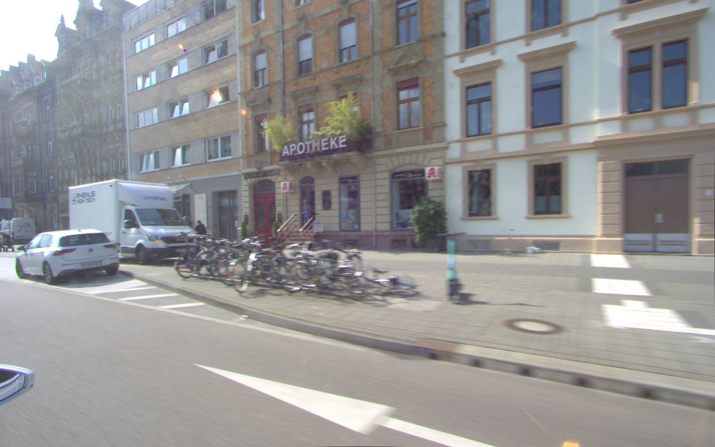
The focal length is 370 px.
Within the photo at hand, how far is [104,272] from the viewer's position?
12.2m

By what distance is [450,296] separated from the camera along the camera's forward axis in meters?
7.39

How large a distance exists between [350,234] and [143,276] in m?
10.1

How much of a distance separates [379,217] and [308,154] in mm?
4955

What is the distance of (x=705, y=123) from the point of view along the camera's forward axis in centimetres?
1158

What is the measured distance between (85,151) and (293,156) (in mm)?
24790

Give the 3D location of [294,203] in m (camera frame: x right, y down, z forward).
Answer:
(-3.67, -1.50, 20.95)

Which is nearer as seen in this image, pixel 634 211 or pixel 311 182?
pixel 634 211

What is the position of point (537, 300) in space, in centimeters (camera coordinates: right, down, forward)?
(336, 126, 684)

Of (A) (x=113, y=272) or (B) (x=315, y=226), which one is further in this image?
(B) (x=315, y=226)

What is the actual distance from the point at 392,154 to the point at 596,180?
27.0ft

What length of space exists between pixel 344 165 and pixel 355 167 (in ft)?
1.89

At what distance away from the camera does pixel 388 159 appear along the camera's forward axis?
1741cm

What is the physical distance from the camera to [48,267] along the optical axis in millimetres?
10663

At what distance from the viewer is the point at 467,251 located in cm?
1564

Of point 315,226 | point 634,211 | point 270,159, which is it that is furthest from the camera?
point 270,159

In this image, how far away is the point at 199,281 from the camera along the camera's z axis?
31.2ft

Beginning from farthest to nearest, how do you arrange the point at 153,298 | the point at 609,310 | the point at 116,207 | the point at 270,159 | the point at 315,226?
the point at 270,159
the point at 315,226
the point at 116,207
the point at 153,298
the point at 609,310

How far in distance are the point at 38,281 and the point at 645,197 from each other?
1978 centimetres

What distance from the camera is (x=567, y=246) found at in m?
13.7

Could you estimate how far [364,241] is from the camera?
1834cm

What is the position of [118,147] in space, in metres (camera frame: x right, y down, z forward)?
(-20.27, -6.75, 30.92)

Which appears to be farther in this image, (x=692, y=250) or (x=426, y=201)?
(x=426, y=201)
